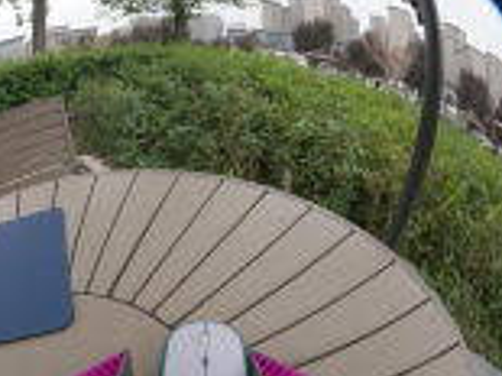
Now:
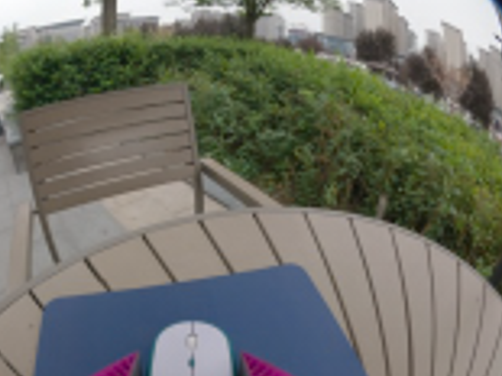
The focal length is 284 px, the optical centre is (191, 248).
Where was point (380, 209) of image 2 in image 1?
[286, 183]
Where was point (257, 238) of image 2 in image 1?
[51, 197]
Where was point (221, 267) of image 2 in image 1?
[17, 218]
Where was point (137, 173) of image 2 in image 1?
[26, 176]
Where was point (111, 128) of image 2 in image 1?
[4, 141]
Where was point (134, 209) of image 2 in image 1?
hidden
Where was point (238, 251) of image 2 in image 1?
[33, 207]
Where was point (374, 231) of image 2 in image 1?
[161, 178]
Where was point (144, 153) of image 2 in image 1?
[30, 159]
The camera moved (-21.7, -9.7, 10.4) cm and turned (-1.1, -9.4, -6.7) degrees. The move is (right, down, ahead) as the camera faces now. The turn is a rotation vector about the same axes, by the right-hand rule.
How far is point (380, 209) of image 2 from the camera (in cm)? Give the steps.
Match in image 1: (286, 183)
Lens distortion: too large to triangulate
Depth ~ 127.6 cm
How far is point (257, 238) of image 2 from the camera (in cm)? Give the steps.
Match in image 1: (51, 197)
Lens distortion: too large to triangulate
Depth ~ 32.4 cm
